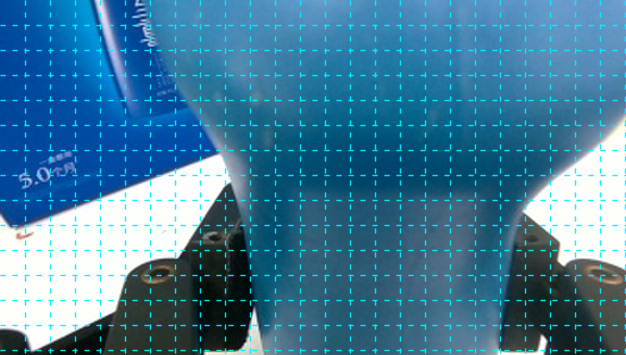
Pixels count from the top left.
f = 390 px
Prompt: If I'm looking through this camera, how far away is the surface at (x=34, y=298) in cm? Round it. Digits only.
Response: 20

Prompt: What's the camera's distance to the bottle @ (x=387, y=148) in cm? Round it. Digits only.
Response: 5

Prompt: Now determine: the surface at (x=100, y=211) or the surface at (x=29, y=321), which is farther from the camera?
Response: surface at (x=100, y=211)

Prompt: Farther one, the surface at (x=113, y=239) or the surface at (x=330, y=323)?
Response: surface at (x=113, y=239)

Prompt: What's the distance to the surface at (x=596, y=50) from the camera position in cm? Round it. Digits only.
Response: 4

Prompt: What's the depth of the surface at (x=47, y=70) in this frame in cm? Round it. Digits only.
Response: 22

